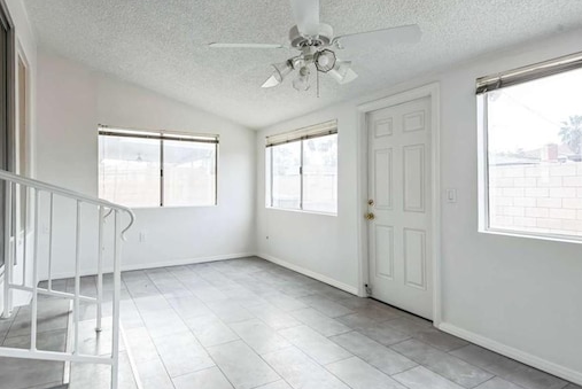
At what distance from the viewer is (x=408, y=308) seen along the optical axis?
352cm

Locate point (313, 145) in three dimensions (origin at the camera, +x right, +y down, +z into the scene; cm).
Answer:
(30, -67, 471)

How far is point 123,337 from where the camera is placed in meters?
2.39

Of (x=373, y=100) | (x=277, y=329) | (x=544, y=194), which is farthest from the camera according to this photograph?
(x=373, y=100)

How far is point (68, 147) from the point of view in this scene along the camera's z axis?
4214 mm

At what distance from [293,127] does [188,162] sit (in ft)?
5.61

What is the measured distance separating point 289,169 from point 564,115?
3.33 metres

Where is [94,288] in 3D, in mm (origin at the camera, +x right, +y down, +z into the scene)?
(-2317, 1107, 3945)

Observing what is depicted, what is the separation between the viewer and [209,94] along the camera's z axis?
453 centimetres

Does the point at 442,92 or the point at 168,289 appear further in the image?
the point at 168,289

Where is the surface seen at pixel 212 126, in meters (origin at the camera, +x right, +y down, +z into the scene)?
(-1.25, -1.07, 5.38)

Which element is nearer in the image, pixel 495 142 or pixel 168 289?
pixel 495 142

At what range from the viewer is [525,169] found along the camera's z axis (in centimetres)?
264

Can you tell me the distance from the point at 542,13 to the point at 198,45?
2643 millimetres

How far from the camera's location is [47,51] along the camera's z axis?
402cm

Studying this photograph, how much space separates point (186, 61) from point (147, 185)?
207 cm

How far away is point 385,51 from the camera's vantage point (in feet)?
9.48

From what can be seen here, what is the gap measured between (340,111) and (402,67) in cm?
112

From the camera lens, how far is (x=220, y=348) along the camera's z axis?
2666mm

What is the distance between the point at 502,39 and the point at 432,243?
5.62 ft

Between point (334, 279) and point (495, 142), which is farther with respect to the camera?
point (334, 279)

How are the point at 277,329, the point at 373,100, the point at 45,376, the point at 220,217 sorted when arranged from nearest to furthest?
the point at 45,376, the point at 277,329, the point at 373,100, the point at 220,217

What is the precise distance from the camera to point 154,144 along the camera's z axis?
16.2 feet
